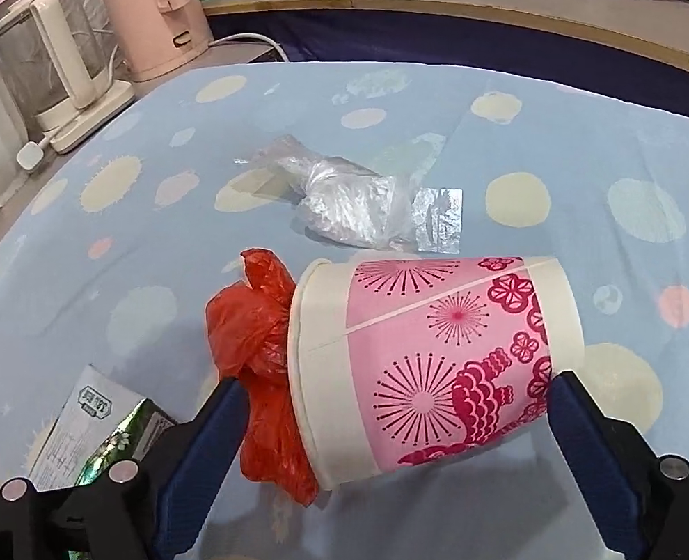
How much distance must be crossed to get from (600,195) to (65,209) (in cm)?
39.0

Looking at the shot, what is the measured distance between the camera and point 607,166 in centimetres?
20.4

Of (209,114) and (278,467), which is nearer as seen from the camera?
(278,467)

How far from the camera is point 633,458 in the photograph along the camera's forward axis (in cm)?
6.8

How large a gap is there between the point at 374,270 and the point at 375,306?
0.052ft

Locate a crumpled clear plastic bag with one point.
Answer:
(355, 205)

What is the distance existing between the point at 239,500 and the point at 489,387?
0.104 m

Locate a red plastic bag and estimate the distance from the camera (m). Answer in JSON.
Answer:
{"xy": [257, 358], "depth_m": 0.143}

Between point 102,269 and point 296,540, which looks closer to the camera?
point 296,540

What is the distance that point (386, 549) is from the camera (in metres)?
0.126

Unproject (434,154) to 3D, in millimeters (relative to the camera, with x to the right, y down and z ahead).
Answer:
(51, -72, 237)

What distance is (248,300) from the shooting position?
158 millimetres

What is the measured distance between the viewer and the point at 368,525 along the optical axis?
133mm

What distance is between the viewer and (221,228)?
241 millimetres

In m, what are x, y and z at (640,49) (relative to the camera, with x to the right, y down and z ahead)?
(0.239, -0.193, 0.256)

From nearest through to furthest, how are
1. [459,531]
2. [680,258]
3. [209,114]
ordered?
[459,531]
[680,258]
[209,114]

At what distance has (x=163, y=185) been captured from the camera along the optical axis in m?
0.286

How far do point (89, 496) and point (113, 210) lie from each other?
268 millimetres

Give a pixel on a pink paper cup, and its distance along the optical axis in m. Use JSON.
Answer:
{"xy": [438, 365], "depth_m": 0.112}

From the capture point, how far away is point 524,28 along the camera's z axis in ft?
1.049
